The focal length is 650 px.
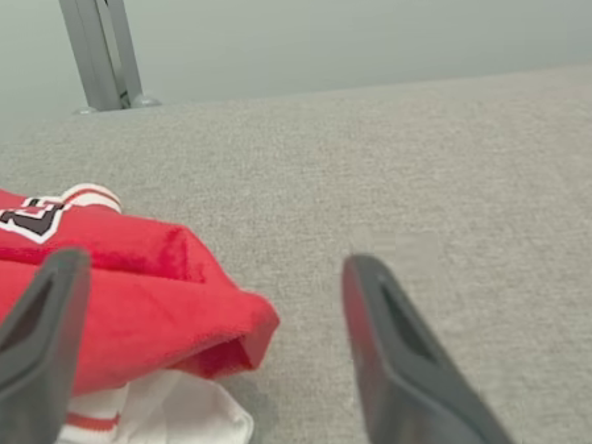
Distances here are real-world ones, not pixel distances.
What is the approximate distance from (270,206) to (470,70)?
49.6 cm

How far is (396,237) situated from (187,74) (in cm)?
51.2

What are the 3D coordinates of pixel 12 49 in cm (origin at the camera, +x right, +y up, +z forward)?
(-31.2, 19.1, 68.4)

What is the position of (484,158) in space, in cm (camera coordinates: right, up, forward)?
(8.8, 3.0, 31.9)

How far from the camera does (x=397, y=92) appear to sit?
0.405m

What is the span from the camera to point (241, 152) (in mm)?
344

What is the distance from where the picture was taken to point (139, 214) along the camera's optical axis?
0.298m

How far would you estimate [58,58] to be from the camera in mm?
693

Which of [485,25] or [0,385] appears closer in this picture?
[0,385]

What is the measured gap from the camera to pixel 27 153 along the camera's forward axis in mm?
373

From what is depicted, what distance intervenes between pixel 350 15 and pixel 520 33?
17.7 cm

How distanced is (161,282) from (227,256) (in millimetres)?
89

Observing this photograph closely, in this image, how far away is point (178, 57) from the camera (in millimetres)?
711

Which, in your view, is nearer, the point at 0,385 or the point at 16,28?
the point at 0,385

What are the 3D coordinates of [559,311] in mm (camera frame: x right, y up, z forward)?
(89, -31, 230)

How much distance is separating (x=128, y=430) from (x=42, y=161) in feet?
0.713

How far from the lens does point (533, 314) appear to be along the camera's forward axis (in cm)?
23.0

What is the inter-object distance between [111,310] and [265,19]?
57.3 cm

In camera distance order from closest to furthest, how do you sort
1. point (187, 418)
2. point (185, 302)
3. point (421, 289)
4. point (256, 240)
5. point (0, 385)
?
1. point (0, 385)
2. point (185, 302)
3. point (187, 418)
4. point (421, 289)
5. point (256, 240)

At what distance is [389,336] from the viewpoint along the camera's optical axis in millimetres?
91

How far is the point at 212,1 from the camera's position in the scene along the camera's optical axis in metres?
0.680

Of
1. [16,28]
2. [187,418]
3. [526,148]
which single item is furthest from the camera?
[16,28]

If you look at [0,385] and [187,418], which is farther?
[187,418]
